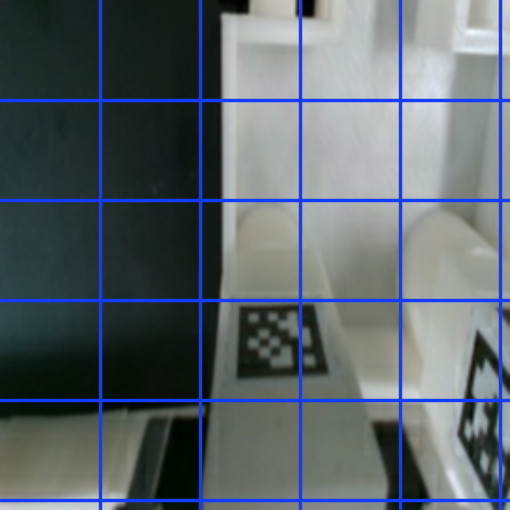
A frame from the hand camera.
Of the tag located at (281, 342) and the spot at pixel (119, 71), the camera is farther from the spot at pixel (119, 71).
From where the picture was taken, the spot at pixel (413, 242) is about 15cm away.
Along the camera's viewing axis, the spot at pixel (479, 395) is 10cm out.
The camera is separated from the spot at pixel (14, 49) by 13cm.
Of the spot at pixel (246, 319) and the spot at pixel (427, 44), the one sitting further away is the spot at pixel (427, 44).
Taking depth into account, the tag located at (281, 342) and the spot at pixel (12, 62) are 12cm apart.
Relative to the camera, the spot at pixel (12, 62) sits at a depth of 13cm.
